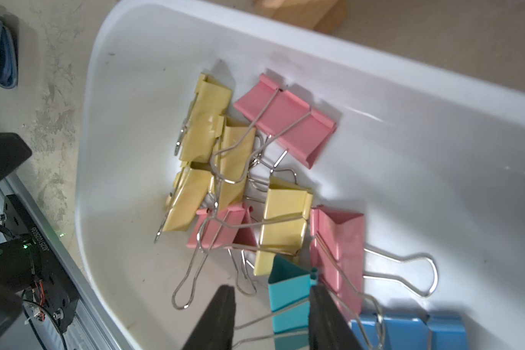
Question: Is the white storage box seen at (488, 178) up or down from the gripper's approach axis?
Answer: up

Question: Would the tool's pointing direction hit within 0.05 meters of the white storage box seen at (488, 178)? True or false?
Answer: false

